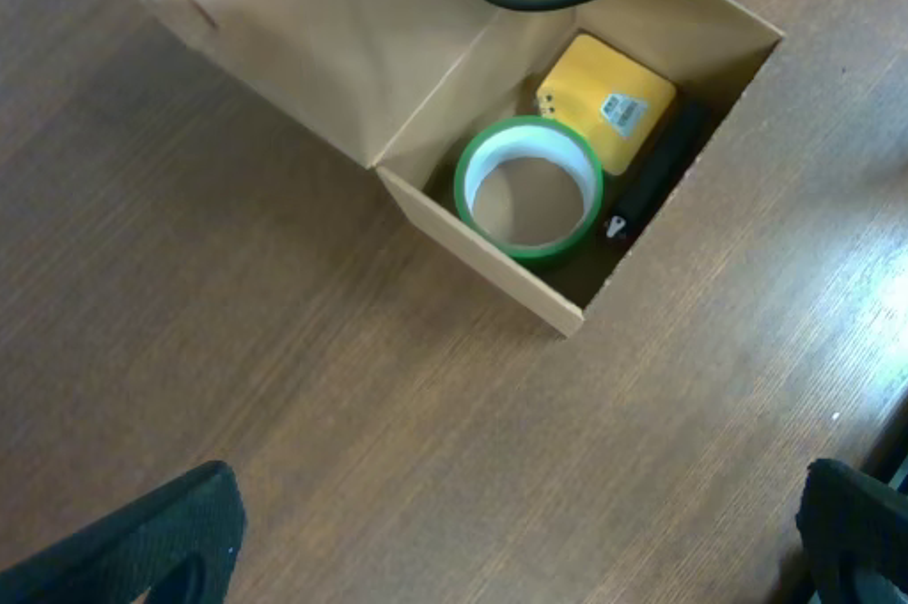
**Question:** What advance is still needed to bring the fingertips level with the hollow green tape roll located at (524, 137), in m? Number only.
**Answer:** 0.306

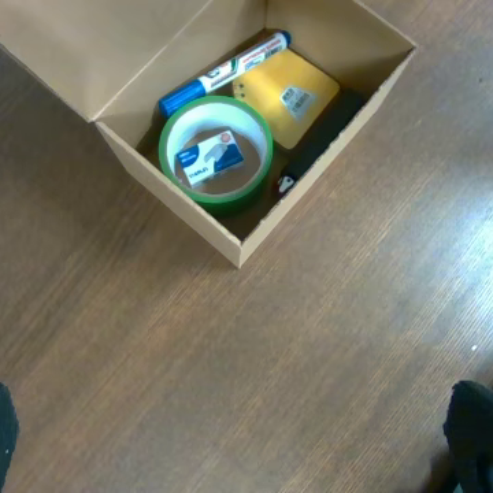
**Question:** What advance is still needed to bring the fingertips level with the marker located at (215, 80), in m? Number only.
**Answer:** 0.316

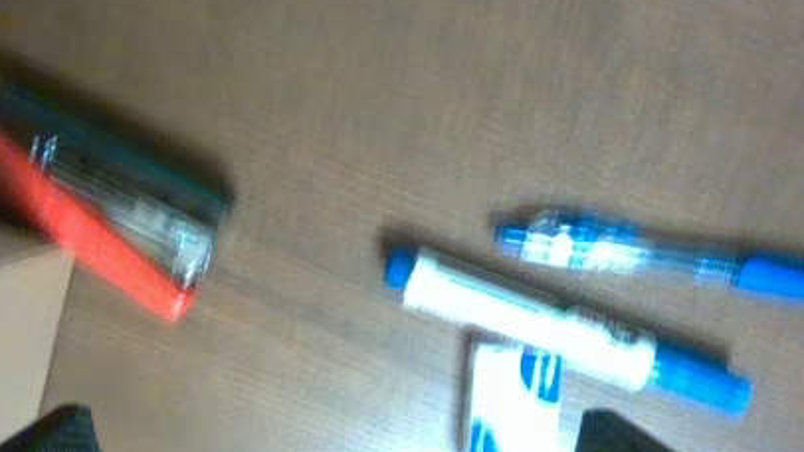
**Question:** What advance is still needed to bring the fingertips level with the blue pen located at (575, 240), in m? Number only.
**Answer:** 0.136

